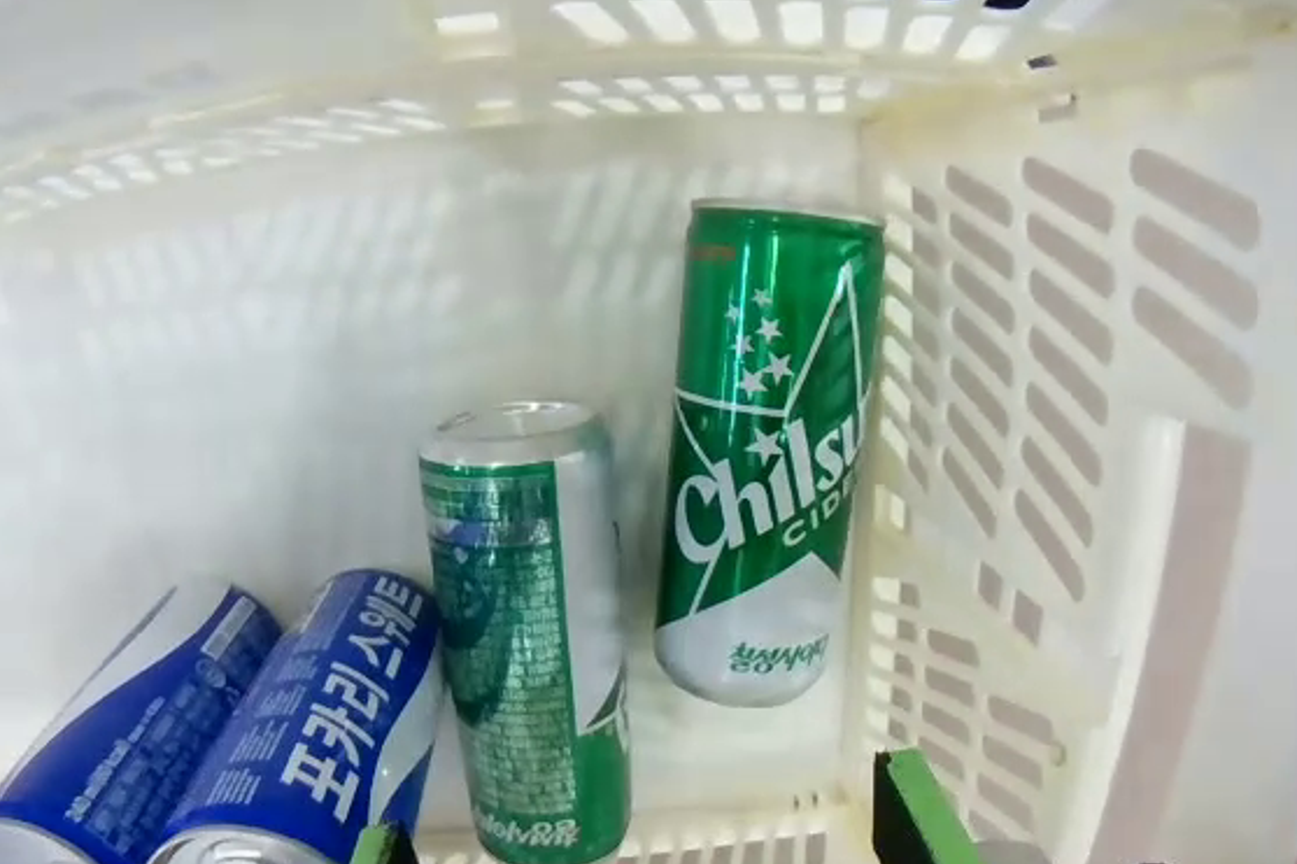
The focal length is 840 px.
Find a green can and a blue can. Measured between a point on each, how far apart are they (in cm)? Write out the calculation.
Green can: at (781, 310), depth ≈ 18.9 cm
Blue can: at (52, 858), depth ≈ 14.1 cm
Offset across the image ≈ 19.6 cm
Depth offset = 18.9 − 14.1 = 4.8 cm
Distance = √(offset across the image² + depth offset²) = √(19.6² + 4.8²) = 20.2 cm
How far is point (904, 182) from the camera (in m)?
0.201
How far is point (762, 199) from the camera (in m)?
0.228
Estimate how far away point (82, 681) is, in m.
0.271
